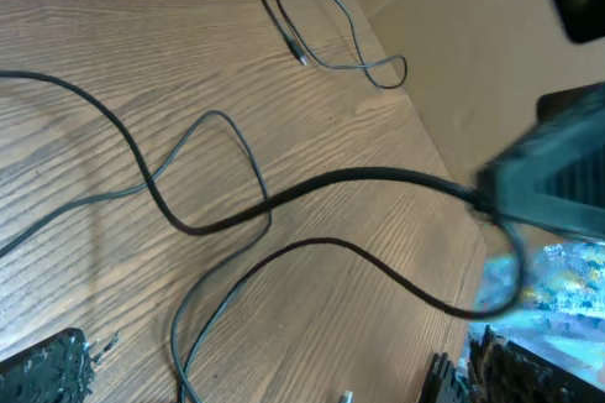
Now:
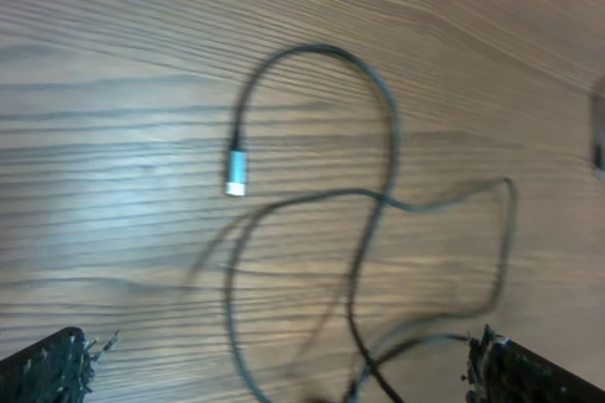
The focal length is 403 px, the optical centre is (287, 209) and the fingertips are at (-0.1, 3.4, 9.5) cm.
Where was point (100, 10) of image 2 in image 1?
out of view
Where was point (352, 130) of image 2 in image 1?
[17, 154]
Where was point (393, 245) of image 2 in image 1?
[140, 231]
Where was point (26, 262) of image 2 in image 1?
out of view
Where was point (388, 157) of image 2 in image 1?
[79, 157]
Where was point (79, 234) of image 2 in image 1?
out of view
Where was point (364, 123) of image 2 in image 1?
[27, 140]
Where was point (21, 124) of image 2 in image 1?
out of view
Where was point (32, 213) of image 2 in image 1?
out of view
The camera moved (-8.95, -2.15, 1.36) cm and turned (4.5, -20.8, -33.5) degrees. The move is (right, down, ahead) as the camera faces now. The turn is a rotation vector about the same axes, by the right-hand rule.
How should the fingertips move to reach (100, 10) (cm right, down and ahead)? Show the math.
In image 1: out of view, so can't triangulate
Depth by eye ≈ 22.6 cm
Right of the camera ≈ -10.6 cm
Down from the camera ≈ -11.3 cm
Offset = (right, down, depth) − fingertips = (-10.6, -11.3, 22.6) − (-0.1, 3.4, 9.5) = (-10.5, -14.7, 13.1) cm
Between the fingers? no
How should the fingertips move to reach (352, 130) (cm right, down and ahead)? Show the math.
In image 1: (17, 154)
Lens distortion: small
Corrected for the turn = (17, 154) rotated by (-4.5, 20.8, 33.5) degrees = (242, 109)
Disparity in x = 242 − 352 = -110 px
Pixels from centre = 242 − 287 = -45 px
Depth = (focal length × move right − pixels from centre × move ahead) / disparity = (403 × (-8.95) − (-45) × 1.36) / (-110) = (-3606.85 − (-61.2)) / (-110) = -3545.65 / (-110) = 32.2 cm
Right of the camera = (x − centre x) × depth / focal length = (352 − 287) × 32.2 / 403 = 5.2 cm
Down from the camera = (y − centre y) × depth / focal length = (130 − 209) × 32.2 / 403 = -6.3 cm
Offset = (right, down, depth) − fingertips = (5.2, -6.3, 32.2) − (-0.1, 3.4, 9.5) = (5.3, -9.7, 22.7) cm
Between the fingers? no
